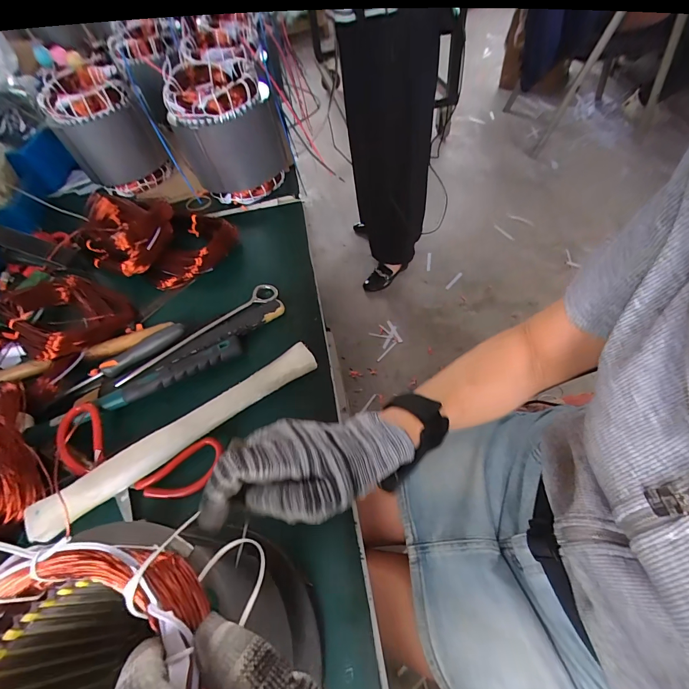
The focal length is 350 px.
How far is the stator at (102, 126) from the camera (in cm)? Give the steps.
Endpoints: (60, 70), (143, 178)
Actual size ≈ 23.8 cm
Apparent size = √((143 - 60)² + (178 - 70)²) = 136 px
Depth = focal length × actual size / apparent size = 350 × 23.8 / 136 = 61.2 cm
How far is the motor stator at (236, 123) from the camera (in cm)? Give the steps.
Endpoints: (192, 60), (237, 194)
Actual size ≈ 23.1 cm
Apparent size = √((237 - 192)² + (194 - 60)²) = 141 px
Depth = focal length × actual size / apparent size = 350 × 23.1 / 141 = 57.3 cm
